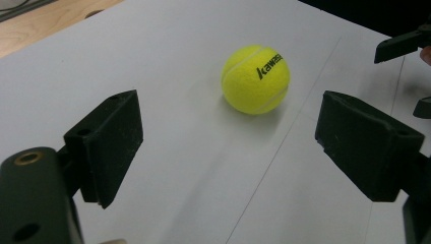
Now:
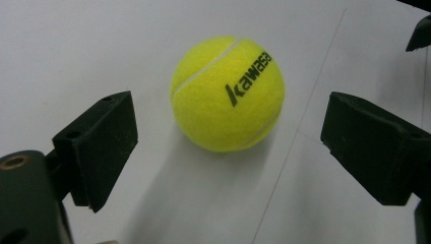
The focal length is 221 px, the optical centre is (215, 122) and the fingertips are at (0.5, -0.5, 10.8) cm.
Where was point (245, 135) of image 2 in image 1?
[266, 98]
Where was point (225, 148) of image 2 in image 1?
[253, 108]
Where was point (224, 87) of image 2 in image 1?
[256, 69]
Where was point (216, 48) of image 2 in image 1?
[251, 49]
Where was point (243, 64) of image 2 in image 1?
[266, 58]
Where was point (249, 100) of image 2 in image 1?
[269, 76]
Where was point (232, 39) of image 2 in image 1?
[260, 45]
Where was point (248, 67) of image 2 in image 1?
[269, 59]
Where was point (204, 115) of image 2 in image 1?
[244, 84]
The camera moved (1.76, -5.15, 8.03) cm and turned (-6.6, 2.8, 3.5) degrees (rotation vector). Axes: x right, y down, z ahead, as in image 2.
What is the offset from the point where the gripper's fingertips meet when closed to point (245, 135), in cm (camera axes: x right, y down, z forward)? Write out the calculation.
In image 1: (266, 98)
Lens distortion: small
Without the rotation = (266, 98) rotated by (6.6, -2.8, -3.5) degrees = (253, 69)
Disparity in y = 69 - 135 = -66 px
Pixels from centre = 69 - 122 = -53 px
Depth = (focal length * move down - pixels from centre * move ahead) / disparity = (221 * (-5.15) - (-53) * 8.03) / (-66) = (-1138.15 - (-425.59)) / (-66) = -712.56 / (-66) = 10.8 cm
Right of the camera = (x - centre x) * depth / focal length = (245 - 215) * 10.8 / 221 = 1.5 cm
Down from the camera = (y - centre y) * depth / focal length = (135 - 122) * 10.8 / 221 = 0.6 cm
From the fingertips = (right, down, depth) - fingertips = (1.5, 0.6, 10.8) - (0.5, -0.5, 10.8) = (1.0, 1.1, 0.0) cm
Between the fingers? maybe
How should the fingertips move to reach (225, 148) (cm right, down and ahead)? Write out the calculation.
In image 1: (253, 108)
Lens distortion: small
Without the rotation = (253, 108) rotated by (6.6, -2.8, -3.5) degrees = (241, 80)
Disparity in y = 80 - 148 = -68 px
Pixels from centre = 80 - 122 = -42 px
Depth = (focal length * move down - pixels from centre * move ahead) / disparity = (221 * (-5.15) - (-42) * 8.03) / (-68) = (-1138.15 - (-337.26)) / (-68) = -800.89 / (-68) = 11.8 cm
Right of the camera = (x - centre x) * depth / focal length = (225 - 215) * 11.8 / 221 = 0.5 cm
Down from the camera = (y - centre y) * depth / focal length = (148 - 122) * 11.8 / 221 = 1.4 cm
From the fingertips = (right, down, depth) - fingertips = (0.5, 1.4, 11.8) - (0.5, -0.5, 10.8) = (0.0, 1.9, 1.0) cm
Between the fingers? no
